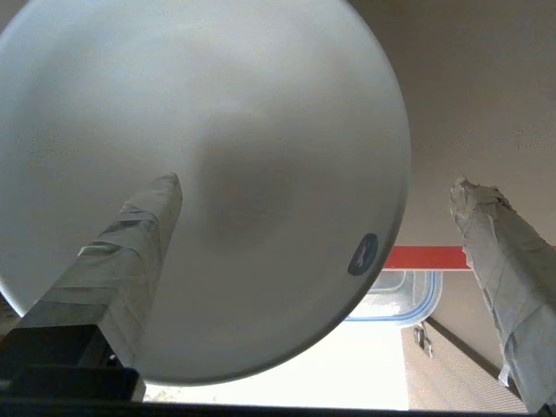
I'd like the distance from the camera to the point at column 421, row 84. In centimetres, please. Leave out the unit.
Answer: 15.5
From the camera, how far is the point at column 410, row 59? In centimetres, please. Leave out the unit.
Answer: 15.6
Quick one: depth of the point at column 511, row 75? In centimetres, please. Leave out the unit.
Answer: 15.4
